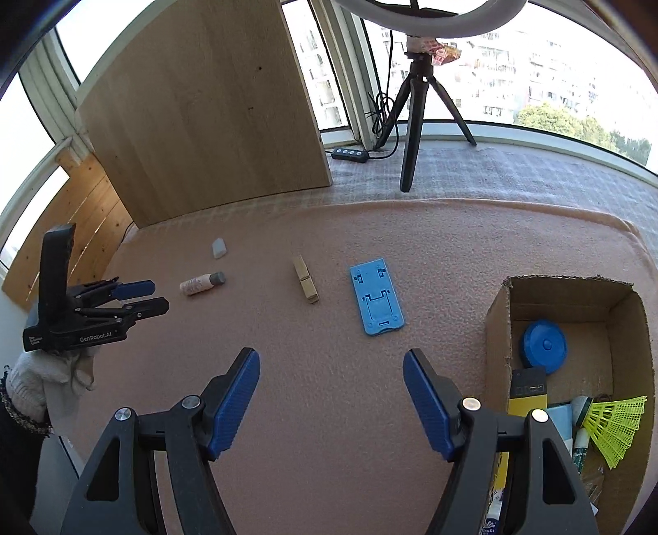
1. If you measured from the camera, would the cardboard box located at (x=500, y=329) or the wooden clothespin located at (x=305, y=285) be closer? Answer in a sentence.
The cardboard box is closer to the camera.
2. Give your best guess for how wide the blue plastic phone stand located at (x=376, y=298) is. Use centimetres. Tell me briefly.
3.7 centimetres or so.
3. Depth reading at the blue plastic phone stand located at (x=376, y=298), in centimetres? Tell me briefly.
Estimated at 23.6 centimetres.
